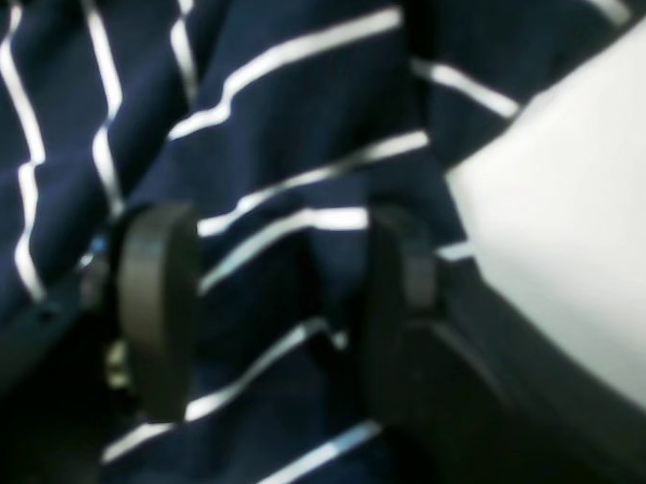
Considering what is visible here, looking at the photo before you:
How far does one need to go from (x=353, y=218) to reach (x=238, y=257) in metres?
0.02

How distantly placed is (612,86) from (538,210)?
0.03 m

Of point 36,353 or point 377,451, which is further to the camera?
point 377,451

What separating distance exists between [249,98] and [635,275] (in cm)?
9.2

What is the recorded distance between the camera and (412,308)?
8.3cm

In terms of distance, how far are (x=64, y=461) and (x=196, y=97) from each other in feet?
0.25

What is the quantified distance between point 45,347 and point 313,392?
0.06m

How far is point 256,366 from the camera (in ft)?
0.36

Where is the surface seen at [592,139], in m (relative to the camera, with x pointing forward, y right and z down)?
(0.127, 0.061, -0.023)

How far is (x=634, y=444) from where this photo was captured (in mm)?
58

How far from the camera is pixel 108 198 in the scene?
11.8cm

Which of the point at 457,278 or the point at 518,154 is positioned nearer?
the point at 457,278

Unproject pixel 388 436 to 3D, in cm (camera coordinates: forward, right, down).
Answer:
(10.4, 1.3, 3.9)

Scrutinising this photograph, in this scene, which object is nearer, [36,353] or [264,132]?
[36,353]

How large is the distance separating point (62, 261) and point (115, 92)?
0.140ft

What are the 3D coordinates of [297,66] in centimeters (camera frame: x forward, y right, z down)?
(10.4, -0.5, -3.4)

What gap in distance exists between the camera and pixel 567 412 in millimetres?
62

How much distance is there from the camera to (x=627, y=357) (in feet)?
0.39

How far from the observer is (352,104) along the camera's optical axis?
0.11m

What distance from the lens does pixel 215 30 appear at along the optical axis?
124 millimetres

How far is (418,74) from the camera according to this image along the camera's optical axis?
0.12 meters
